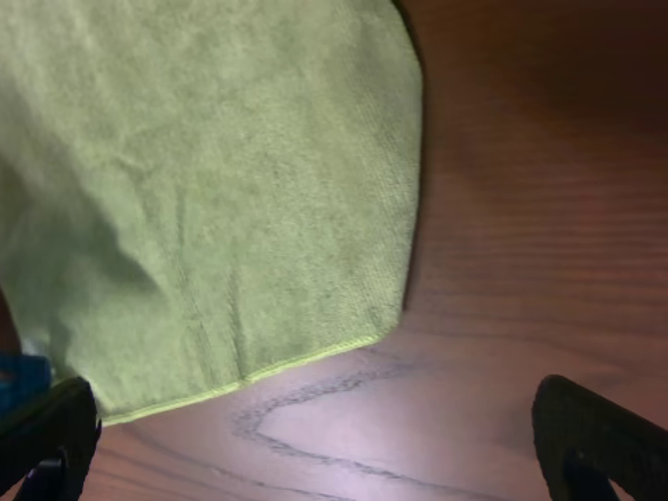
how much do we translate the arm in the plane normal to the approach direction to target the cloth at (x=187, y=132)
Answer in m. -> left by 0.068 m; up by 0.026 m
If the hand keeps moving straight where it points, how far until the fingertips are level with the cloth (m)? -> 0.181 m
